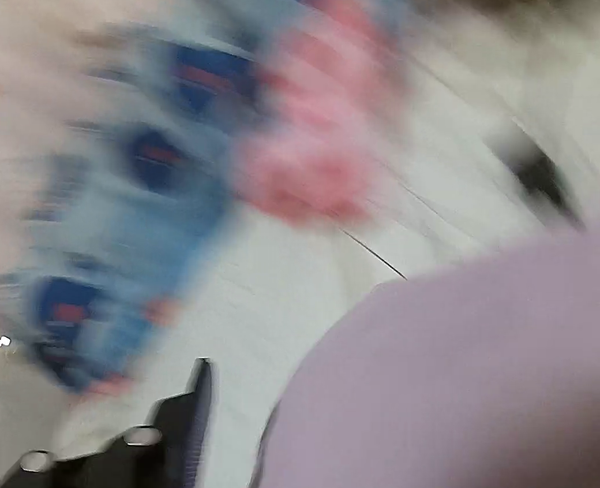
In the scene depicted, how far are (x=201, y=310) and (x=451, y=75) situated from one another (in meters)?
0.465

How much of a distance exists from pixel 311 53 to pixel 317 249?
0.341 meters

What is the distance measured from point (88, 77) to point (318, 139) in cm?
58.3

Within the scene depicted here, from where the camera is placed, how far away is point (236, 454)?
0.291 meters

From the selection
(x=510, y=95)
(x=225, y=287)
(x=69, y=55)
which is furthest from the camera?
(x=69, y=55)

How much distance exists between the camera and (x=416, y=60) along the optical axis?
0.367 m

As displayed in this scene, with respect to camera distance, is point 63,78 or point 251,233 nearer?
point 251,233

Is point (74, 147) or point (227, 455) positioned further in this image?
point (74, 147)

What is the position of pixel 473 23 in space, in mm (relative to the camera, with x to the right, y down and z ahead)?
(179, -223, 272)

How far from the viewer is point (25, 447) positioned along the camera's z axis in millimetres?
908

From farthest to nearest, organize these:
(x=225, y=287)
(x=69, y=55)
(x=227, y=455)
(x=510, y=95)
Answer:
(x=69, y=55), (x=225, y=287), (x=227, y=455), (x=510, y=95)

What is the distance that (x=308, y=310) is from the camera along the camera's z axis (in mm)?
332

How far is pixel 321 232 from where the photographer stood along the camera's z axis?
1.303 ft

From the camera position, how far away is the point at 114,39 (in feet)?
2.085

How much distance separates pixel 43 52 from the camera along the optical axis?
588 millimetres

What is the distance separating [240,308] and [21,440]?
132.1 centimetres

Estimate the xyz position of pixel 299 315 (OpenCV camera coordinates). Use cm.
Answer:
(0.0, 6.9, 33.8)

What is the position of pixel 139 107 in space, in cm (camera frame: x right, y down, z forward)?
(-34.8, -31.7, 69.1)

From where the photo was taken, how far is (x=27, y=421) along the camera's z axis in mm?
929

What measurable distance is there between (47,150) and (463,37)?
0.892 meters

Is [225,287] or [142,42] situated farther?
[142,42]

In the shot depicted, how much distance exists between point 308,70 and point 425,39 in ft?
0.702

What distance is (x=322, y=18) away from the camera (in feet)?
1.671
